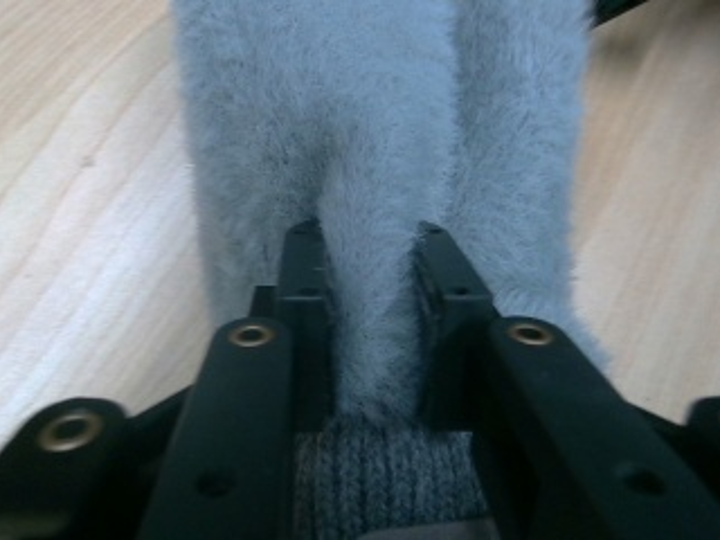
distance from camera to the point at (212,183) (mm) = 117
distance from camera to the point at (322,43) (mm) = 119
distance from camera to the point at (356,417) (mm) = 93
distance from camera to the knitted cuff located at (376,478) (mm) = 90
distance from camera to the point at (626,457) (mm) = 55
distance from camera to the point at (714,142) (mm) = 211
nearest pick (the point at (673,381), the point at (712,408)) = point at (712,408)
